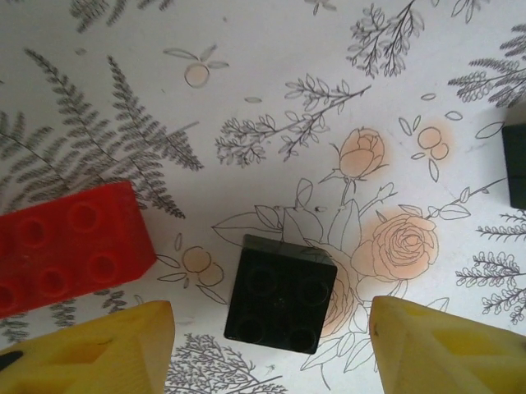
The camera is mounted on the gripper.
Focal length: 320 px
Q1. After swapping the longer red lego seen at (70, 246) with the black lego seen at (281, 293), is the black lego seen at (281, 293) on the left or right side of the longer red lego seen at (70, 246), as seen by the camera?
A1. left

Q2. Could the gripper sweep through the whole right half of the photo and hit the longer red lego seen at (70, 246)?
A2. no

